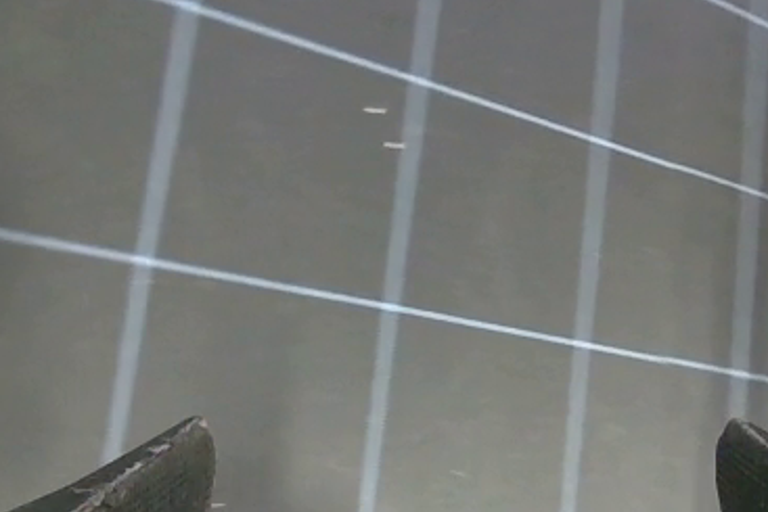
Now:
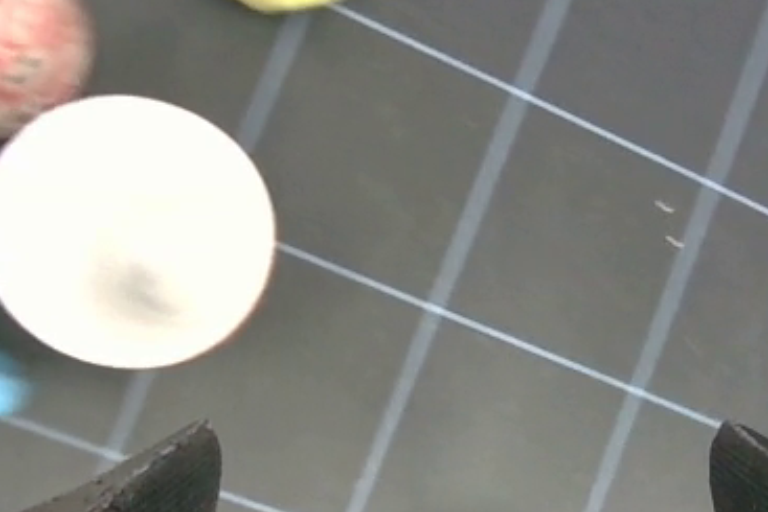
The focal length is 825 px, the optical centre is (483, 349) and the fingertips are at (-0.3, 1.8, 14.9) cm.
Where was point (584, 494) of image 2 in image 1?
[362, 427]
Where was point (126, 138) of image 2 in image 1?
out of view
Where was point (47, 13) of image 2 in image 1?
out of view
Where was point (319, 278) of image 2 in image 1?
out of view
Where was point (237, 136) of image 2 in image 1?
out of view
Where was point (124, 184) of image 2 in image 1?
out of view
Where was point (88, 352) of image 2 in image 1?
out of view
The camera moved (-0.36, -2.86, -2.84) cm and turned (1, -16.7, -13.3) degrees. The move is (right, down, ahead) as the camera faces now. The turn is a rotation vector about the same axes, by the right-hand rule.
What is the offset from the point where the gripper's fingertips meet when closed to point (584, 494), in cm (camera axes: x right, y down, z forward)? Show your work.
Same point in image 1: (362, 427)
Lens distortion: small
With the camera's turn undone = (362, 427) rotated by (-1, 16.7, 13.3) degrees = (586, 439)
Parallax in y = 439 − 494 = -55 px
Pixels from centre = 439 − 349 = 90 px
Depth = (focal length × move down − pixels from centre × move ahead) ÷ parallax = (825 × (-2.86) − 90 × (-2.84)) ÷ (-55) = (-2359.5 − (-255.6)) ÷ (-55) = -2103.9 ÷ (-55) = 38.3 cm
Right of the camera = (x − centre x) × depth ÷ focal length = (584 − 483) × 38.3 ÷ 825 = 4.7 cm
Down from the camera = (y − centre y) × depth ÷ focal length = (494 − 349) × 38.3 ÷ 825 = 6.7 cm
Offset = (right, down, depth) − fingertips = (4.7, 6.7, 38.3) − (-0.3, 1.8, 14.9) = (5.0, 4.9, 23.4) cm
Is that point where the fingertips would close? no
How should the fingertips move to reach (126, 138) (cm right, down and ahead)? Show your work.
Same point in image 1: out of view, so can't triangulate
Depth by eye ≈ 26.7 cm
Right of the camera ≈ -11.7 cm
Down from the camera ≈ -6.9 cm
Offset = (right, down, depth) − fingertips = (-11.7, -6.9, 26.7) − (-0.3, 1.8, 14.9) = (-11.4, -8.7, 11.8) cm
Is that point where the fingertips would close? no
